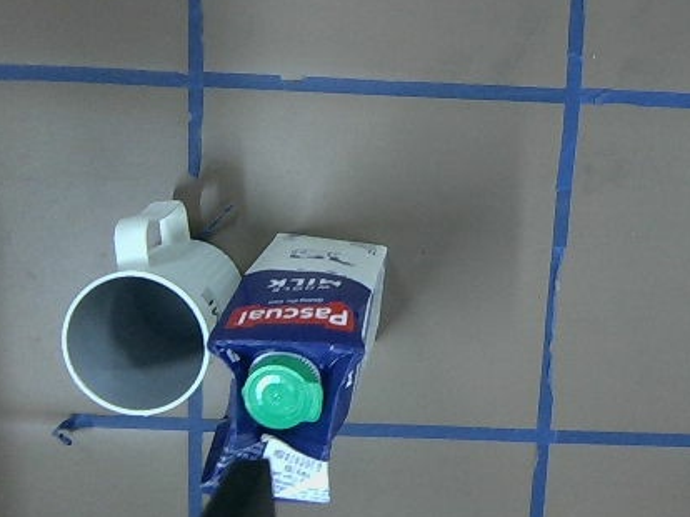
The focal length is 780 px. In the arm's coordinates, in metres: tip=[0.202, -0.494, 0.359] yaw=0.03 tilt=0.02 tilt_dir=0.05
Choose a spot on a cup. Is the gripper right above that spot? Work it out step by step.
Cup: at (137, 326)
Going straight down, the gripper lands at: (453, 218)
Error right in the picture ≈ -0.208 m
Error up in the picture ≈ -0.064 m
Picture right, in the arm's axes = (cos(yaw), sin(yaw)) = (cos(0.03), sin(0.03)) = (1.000, 0.030)
Picture up, in the arm's axes = (-sin(yaw), cos(yaw)) = (-0.030, 1.000)
Move = error right × picture right + error up × picture up = -0.208 × (1.000, 0.030) + (-0.064) × (-0.030, 1.000) = (-0.206, -0.070) m
Target = tip + move = (0.202, -0.494) + (-0.206, -0.070) = (-0.004, -0.564) m
Length of the move = √((-0.206)² + (-0.070)²) = 0.218 m
Lined up (within 0.02 m)? 0.218 ≥ 0.02, so no
